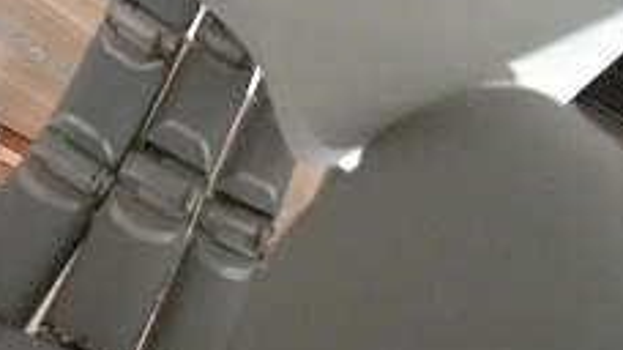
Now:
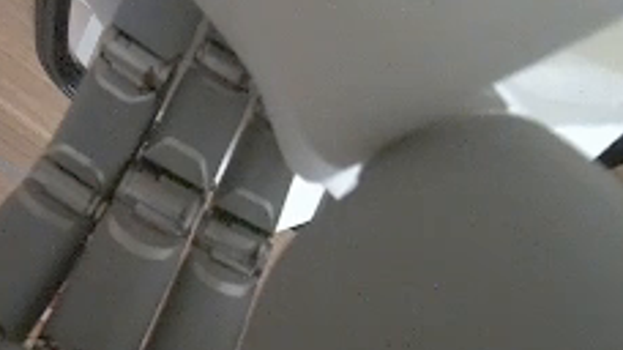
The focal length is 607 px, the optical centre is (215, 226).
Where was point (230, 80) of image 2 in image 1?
moved
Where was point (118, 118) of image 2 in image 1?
moved
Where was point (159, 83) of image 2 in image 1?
moved
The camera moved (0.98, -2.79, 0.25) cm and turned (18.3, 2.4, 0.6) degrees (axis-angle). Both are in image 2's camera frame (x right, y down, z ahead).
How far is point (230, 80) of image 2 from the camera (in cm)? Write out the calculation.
In image 1: it moved, so can't triangulate
Depth ≈ 9.8 cm
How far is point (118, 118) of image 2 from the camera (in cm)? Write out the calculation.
In image 1: it moved, so can't triangulate
Depth ≈ 9.2 cm
